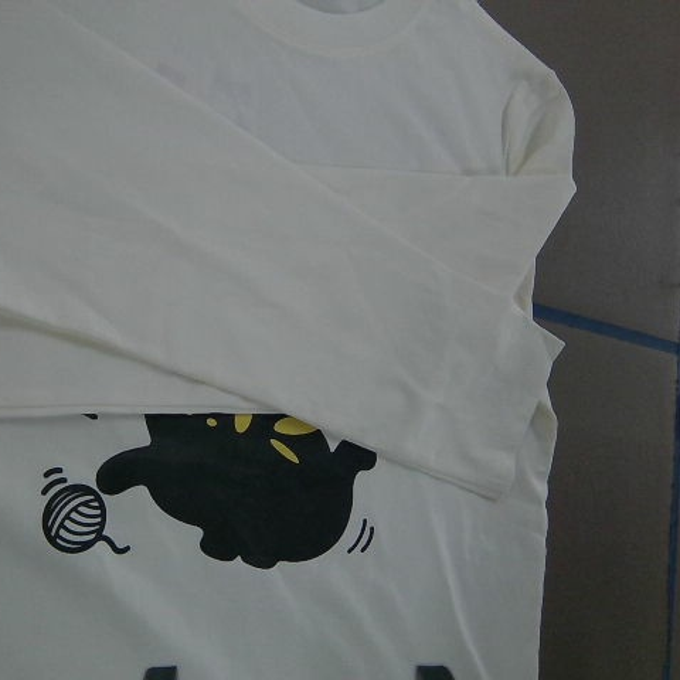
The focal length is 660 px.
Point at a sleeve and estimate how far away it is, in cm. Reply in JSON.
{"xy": [50, 184], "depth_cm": 31.4}
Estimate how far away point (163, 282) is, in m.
0.34
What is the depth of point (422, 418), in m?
0.41
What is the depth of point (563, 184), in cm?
44.9
